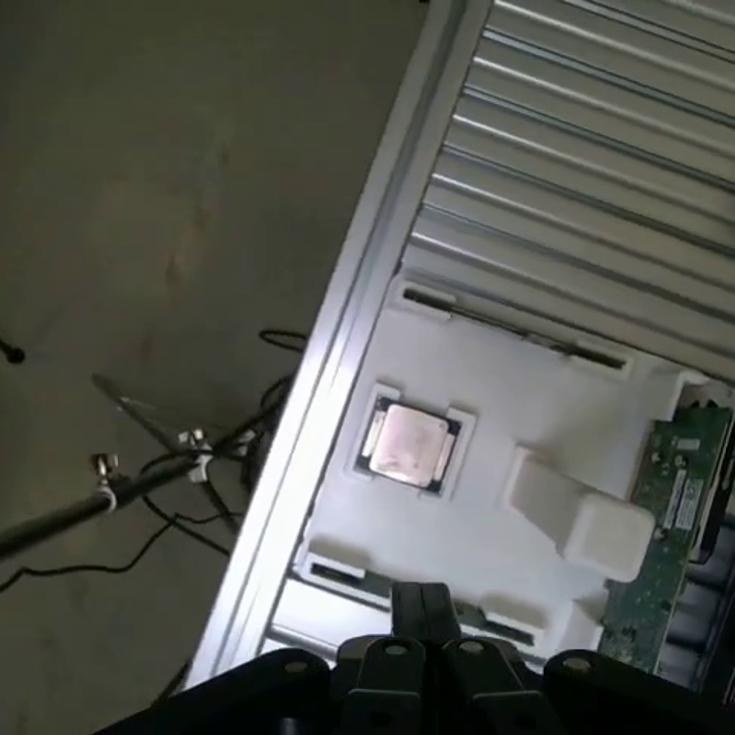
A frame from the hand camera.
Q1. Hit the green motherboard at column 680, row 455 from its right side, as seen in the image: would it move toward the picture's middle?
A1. yes

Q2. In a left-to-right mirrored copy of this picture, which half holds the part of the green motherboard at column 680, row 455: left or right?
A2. left

